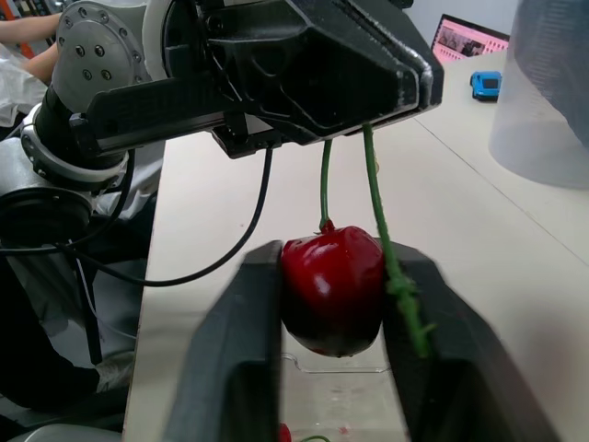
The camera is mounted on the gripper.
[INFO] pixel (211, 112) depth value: 110 mm
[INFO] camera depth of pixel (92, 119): 106 mm
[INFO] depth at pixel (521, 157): 407 mm
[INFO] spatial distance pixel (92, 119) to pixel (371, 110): 85 mm
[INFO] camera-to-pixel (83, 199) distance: 266 mm
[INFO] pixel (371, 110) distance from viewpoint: 66 mm
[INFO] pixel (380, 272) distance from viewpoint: 79 mm
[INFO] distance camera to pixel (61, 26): 187 mm
